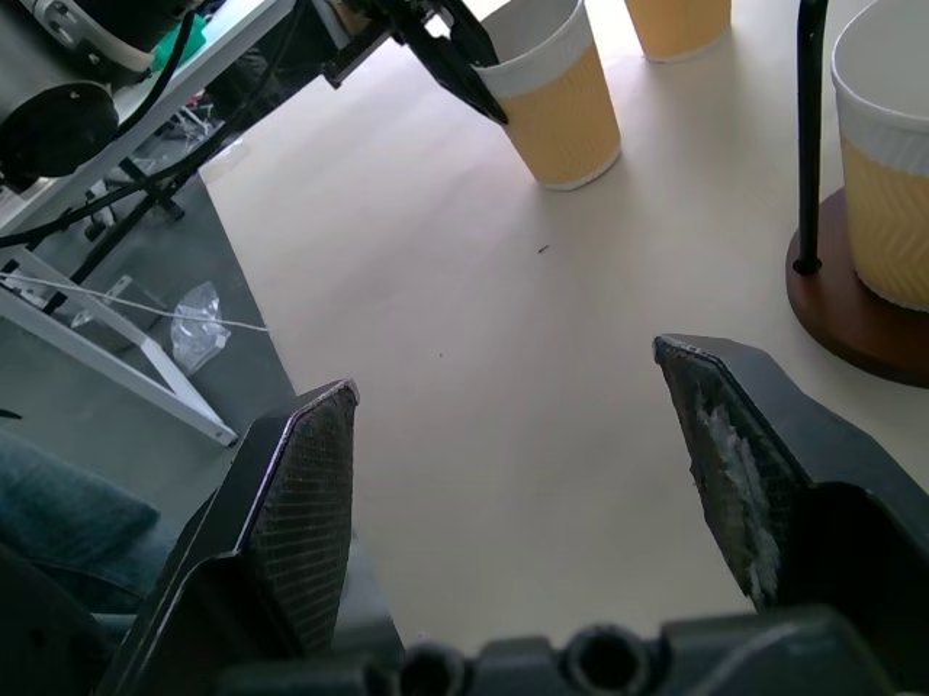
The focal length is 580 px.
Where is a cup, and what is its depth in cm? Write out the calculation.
Pixel: (549, 87)
Opposite edges: (502, 106), (604, 77)
Apparent size = sqrt((604 - 502)^2 + (106 - 77)^2) = 106 px
Real size: about 5.8 cm
Depth = focal length * real size / apparent size = 580 * 5.8 / 106 = 31.7 cm
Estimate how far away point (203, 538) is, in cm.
6.2
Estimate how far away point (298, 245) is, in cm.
44.7
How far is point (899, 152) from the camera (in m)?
0.166
